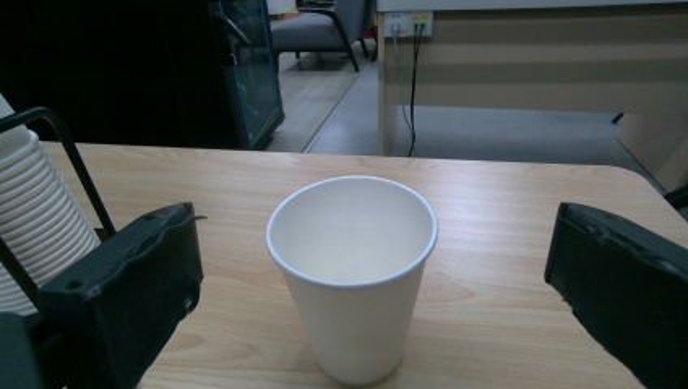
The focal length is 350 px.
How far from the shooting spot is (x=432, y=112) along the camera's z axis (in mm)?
2236

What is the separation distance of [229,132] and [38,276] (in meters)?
1.33

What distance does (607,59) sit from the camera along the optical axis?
119.1cm

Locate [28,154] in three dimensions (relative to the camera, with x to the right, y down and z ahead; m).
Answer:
(-0.183, -0.023, 0.204)

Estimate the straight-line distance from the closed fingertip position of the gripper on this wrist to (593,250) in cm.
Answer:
5.9

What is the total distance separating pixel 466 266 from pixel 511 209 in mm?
87

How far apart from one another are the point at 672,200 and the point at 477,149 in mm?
834

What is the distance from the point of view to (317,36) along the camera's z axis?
3000mm

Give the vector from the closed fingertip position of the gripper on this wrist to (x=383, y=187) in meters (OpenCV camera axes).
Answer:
(0.012, -0.010, 0.071)

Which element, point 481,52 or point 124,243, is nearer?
point 124,243

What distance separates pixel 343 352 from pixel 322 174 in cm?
22.9

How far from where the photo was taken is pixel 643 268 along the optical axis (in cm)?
6.2

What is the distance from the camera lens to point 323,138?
6.569 ft

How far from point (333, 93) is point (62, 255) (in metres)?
2.56

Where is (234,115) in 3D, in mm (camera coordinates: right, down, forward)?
(-449, -323, 1458)

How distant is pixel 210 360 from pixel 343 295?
12.0 centimetres

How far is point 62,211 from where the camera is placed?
22.5cm

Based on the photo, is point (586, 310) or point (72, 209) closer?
point (586, 310)

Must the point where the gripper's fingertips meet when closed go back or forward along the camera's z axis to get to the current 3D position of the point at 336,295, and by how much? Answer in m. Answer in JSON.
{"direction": "forward", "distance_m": 0.019}

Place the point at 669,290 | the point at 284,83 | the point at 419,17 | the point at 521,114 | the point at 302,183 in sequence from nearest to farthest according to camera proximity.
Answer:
the point at 669,290 → the point at 302,183 → the point at 419,17 → the point at 521,114 → the point at 284,83

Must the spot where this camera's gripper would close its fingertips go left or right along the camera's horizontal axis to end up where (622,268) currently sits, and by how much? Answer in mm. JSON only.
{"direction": "right", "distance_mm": 44}

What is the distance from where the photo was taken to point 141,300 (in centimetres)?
6.3

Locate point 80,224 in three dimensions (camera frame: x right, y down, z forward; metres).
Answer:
(-0.181, 0.021, 0.241)

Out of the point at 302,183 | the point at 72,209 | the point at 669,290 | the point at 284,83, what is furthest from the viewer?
the point at 284,83

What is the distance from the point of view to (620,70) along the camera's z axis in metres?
1.21

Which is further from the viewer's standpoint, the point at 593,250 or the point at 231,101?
the point at 231,101

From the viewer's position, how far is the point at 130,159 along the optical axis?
16.92 inches
